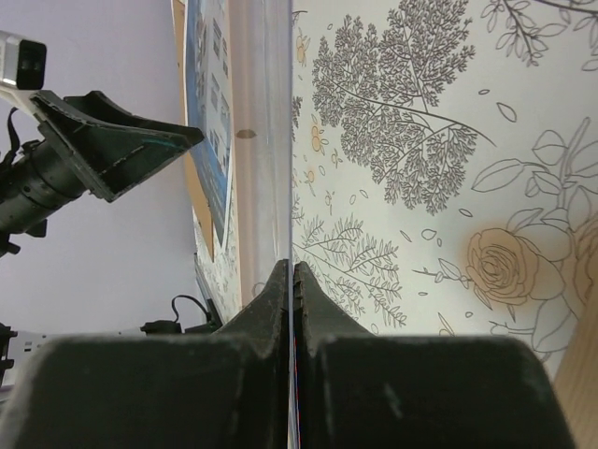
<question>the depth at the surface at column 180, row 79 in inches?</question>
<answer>About 29 inches.</answer>
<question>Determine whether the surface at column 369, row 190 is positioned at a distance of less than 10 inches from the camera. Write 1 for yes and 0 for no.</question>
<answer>1</answer>
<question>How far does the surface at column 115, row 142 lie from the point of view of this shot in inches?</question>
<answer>About 12 inches.</answer>
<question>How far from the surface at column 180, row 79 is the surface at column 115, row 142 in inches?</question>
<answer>About 19 inches.</answer>
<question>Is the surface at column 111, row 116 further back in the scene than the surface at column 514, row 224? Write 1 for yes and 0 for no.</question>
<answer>1</answer>
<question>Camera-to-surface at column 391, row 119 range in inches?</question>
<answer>About 7 inches.</answer>
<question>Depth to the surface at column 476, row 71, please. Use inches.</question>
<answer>About 5 inches.</answer>
